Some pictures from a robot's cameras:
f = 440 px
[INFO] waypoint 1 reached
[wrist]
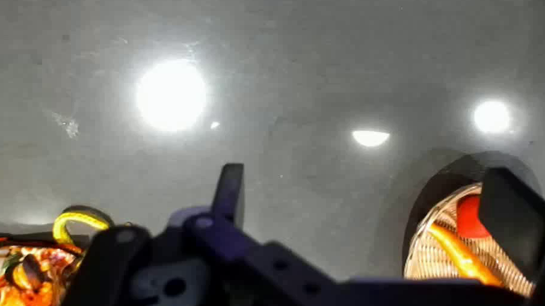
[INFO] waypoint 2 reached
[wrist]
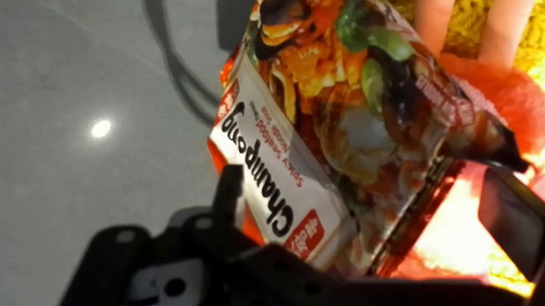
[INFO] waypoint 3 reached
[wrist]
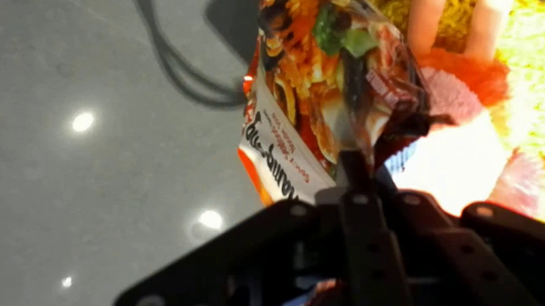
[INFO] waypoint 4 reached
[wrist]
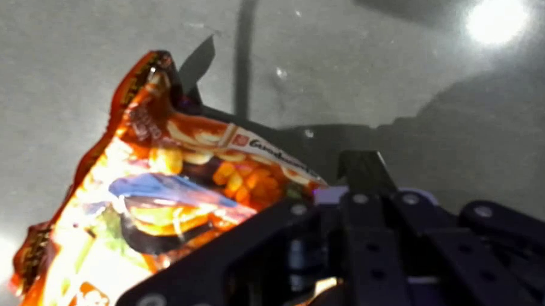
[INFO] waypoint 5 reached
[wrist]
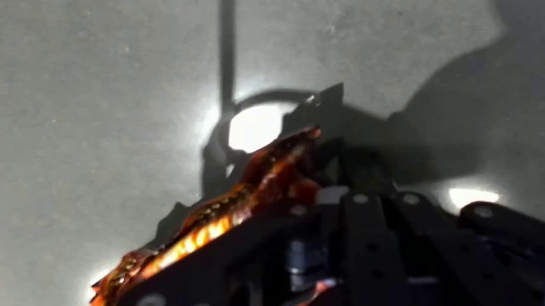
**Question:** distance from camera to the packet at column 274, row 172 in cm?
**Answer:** Maybe 15.1 centimeters.

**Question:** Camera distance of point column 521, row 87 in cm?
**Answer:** 16.1 centimeters, roughly.

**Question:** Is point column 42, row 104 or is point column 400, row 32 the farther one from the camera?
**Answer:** Point column 42, row 104 is more distant.

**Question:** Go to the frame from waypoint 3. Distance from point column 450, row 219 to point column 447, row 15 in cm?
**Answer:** I get 16.2 centimeters.

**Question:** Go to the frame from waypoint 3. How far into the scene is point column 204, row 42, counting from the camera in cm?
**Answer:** I'd estimate 30.2 centimeters.

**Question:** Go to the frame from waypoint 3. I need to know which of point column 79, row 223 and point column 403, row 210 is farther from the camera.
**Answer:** Point column 79, row 223 is further.

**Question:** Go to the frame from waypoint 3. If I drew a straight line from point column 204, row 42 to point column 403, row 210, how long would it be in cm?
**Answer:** About 21.8 centimeters, straight-line.

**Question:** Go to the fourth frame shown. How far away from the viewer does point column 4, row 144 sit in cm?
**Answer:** Around 20.0 centimeters.

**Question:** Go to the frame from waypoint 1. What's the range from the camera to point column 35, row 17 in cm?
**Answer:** 41.2 centimeters.

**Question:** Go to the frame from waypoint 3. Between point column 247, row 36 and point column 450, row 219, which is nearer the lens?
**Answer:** Point column 450, row 219, by the look of it.

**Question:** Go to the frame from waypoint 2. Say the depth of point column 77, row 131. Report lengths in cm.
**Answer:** 32.9 centimeters or so.

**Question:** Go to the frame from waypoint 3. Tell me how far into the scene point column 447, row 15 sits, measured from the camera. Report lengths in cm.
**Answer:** That's 24.3 centimeters.

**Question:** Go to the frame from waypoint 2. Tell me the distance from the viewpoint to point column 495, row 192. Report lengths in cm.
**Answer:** Maybe 14.9 centimeters.

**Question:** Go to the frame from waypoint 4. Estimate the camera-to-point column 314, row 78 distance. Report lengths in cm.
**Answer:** That's 19.0 centimeters.

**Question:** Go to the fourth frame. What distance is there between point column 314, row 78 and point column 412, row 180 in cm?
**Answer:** Roughly 6.3 centimeters.

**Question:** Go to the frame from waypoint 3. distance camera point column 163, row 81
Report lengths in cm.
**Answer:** It's about 32.2 centimeters away.

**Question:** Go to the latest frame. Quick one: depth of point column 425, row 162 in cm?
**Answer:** It's about 17.2 centimeters away.

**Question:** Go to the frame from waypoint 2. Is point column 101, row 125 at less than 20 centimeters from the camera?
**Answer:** no

